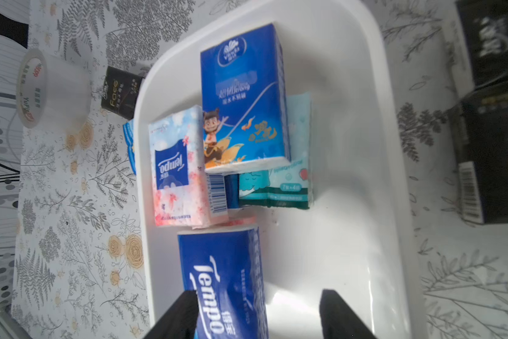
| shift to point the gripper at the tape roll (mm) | left: 261 / up: 78 |
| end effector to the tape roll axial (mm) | 218 |
